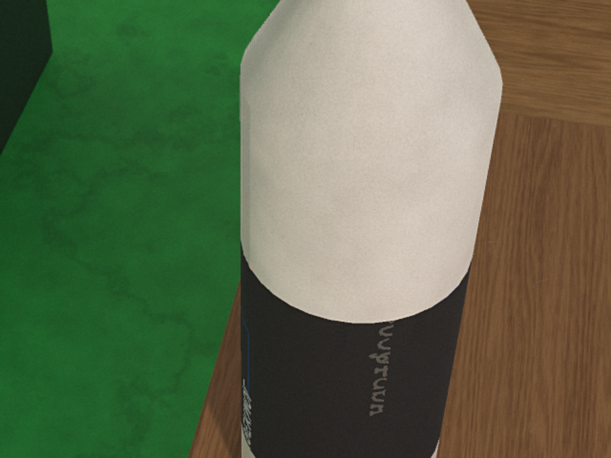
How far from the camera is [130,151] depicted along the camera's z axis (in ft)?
6.719

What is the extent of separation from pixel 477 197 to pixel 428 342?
0.210 feet

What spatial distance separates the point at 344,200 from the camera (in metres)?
0.428

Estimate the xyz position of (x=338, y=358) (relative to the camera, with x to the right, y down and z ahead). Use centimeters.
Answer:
(1.2, 4.7, 48.6)

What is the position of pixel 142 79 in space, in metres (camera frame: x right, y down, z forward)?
(-0.266, -0.244, 2.168)

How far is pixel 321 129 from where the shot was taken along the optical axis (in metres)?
0.415

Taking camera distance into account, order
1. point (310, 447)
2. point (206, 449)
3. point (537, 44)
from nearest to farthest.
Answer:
point (310, 447) < point (206, 449) < point (537, 44)

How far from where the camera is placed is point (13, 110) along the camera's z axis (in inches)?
80.88

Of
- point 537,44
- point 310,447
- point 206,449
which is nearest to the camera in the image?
point 310,447

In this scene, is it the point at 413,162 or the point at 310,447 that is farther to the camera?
the point at 310,447

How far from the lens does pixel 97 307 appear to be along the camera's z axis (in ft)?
5.993

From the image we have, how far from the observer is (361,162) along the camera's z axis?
0.415 meters

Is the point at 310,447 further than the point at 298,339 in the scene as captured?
Yes

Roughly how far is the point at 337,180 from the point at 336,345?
82 mm

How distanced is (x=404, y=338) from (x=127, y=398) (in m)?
1.281

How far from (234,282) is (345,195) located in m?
1.447

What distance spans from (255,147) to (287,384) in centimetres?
11.0

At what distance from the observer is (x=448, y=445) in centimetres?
62.3

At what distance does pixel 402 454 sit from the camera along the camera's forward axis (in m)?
0.541

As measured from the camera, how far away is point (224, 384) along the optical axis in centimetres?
64.4

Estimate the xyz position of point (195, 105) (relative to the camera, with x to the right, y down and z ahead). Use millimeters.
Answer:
(-177, -198, 2128)

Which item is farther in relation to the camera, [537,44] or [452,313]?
[537,44]

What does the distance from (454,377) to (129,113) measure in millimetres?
1522
